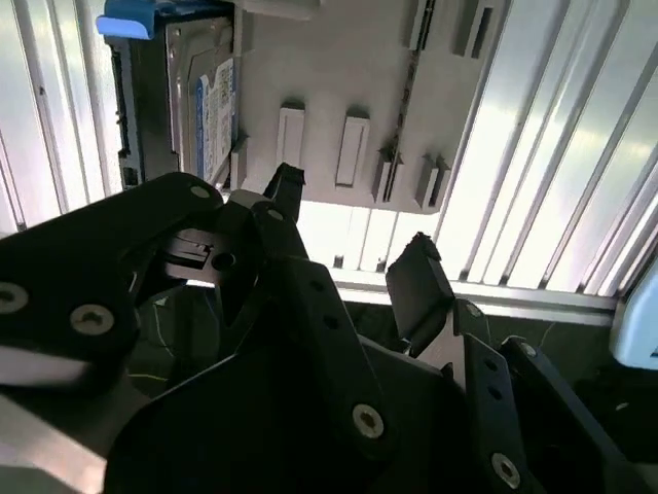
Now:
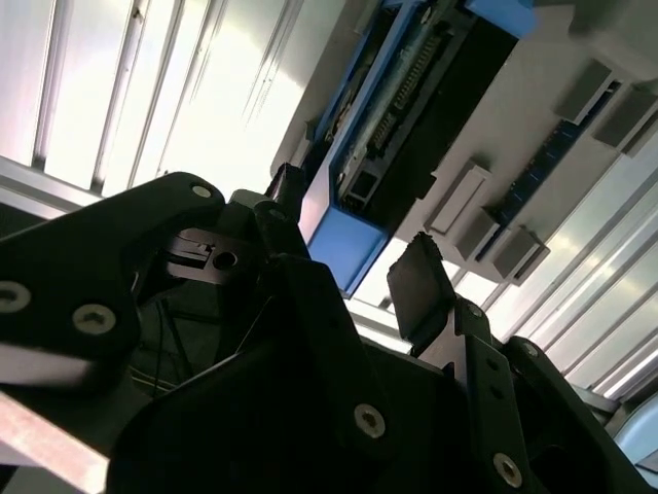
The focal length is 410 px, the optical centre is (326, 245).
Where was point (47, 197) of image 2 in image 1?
hidden
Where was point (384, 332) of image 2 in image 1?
[350, 289]
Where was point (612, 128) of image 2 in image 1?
[461, 39]
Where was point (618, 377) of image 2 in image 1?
[604, 271]
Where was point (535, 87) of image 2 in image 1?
[372, 31]
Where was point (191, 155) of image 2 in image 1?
hidden
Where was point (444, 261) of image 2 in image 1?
[374, 210]
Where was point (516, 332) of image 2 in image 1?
[476, 256]
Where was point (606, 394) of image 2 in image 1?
[600, 292]
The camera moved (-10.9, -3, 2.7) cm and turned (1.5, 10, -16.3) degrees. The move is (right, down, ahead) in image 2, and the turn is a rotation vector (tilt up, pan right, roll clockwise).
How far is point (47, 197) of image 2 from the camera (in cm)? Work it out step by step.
Match in image 1: hidden, so can't triangulate
Depth by eye ~ 29.2 cm
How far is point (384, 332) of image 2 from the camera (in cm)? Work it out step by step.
Match in image 1: (350, 289)
Lens distortion: small
Without the rotation = (350, 289) rotated by (-1.5, -10, 16.3) degrees = (264, 295)
Disparity in x = 264 - 384 = -120 px
Pixels from centre = 264 - 326 = -62 px
Depth = (focal length * move right - pixels from centre * move ahead) / disparity = (410 * (-10.9) - (-62) * 2.7) / (-120) = (-4469 - (-167.4)) / (-120) = -4301.6 / (-120) = 35.8 cm
